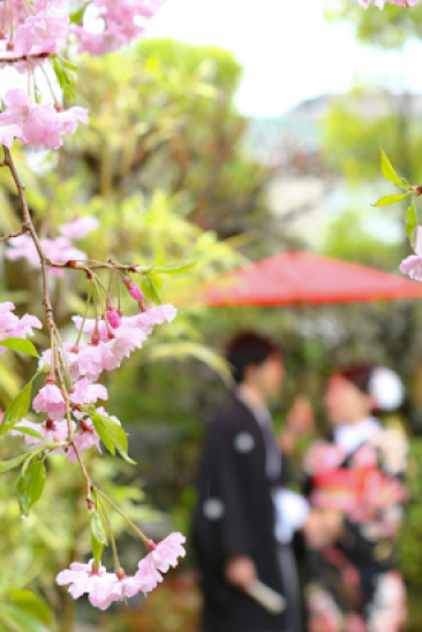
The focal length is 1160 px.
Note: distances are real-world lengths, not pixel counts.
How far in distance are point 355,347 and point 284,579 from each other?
7.09 ft

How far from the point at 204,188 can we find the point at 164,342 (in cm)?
208

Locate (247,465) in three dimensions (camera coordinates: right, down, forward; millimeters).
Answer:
(111, 451, 3589)

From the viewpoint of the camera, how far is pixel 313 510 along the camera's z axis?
3886 mm

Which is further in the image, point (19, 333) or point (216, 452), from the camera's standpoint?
point (216, 452)

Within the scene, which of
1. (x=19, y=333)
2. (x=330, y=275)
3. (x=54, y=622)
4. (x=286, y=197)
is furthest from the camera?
(x=286, y=197)

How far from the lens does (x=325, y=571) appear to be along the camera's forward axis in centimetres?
385

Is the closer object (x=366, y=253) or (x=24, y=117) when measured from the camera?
(x=24, y=117)

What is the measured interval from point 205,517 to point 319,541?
49 centimetres

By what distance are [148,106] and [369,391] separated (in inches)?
60.9

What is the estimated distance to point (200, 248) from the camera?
2.33 metres

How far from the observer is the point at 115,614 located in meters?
4.80

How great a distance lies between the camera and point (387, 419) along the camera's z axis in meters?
5.19

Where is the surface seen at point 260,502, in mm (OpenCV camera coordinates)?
(149, 559, 3571)

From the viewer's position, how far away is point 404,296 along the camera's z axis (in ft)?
13.8

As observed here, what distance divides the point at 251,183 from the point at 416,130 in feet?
5.59

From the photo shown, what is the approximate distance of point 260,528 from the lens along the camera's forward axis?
3.58m

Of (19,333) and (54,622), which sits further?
(54,622)

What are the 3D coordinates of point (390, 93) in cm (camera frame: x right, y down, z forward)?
(98, -122, 625)

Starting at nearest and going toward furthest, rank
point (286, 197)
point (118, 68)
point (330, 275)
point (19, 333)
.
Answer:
point (19, 333)
point (118, 68)
point (330, 275)
point (286, 197)

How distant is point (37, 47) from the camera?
2.77 feet

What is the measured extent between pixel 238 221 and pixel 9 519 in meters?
2.44

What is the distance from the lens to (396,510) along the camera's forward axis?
379 centimetres
